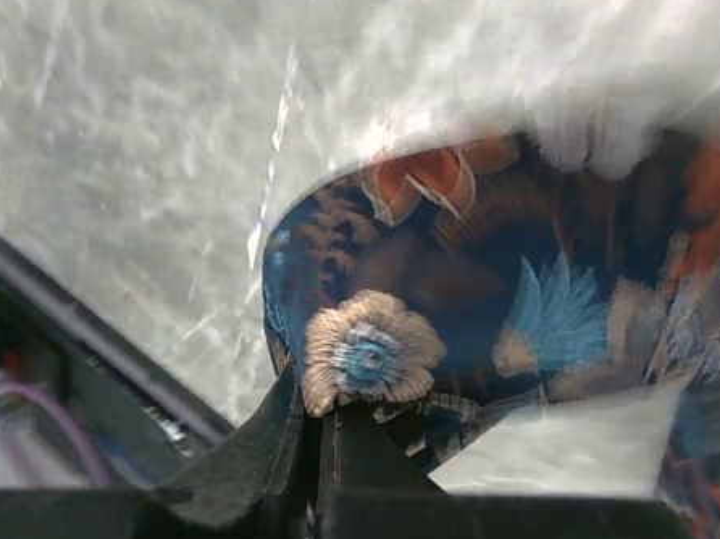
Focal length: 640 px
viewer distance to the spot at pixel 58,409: 47.2 cm.
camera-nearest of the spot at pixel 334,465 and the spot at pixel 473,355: The spot at pixel 334,465.
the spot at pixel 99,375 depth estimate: 44.2 cm.
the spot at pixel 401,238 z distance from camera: 13.6 cm.
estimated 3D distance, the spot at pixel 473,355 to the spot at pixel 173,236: 27.1 cm.
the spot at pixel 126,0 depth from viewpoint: 34.0 cm.
